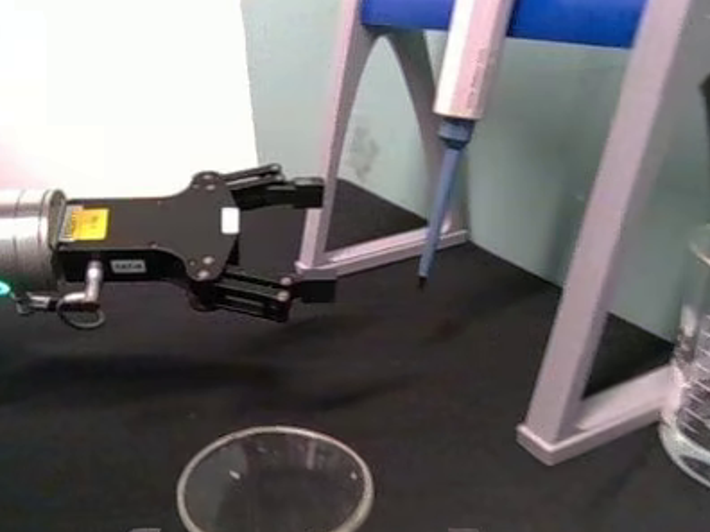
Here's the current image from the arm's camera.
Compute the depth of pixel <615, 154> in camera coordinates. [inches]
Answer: 13.6 inches
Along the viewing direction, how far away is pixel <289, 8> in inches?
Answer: 35.6 inches
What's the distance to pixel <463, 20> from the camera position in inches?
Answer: 15.8 inches
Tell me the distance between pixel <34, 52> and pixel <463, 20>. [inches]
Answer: 29.7 inches
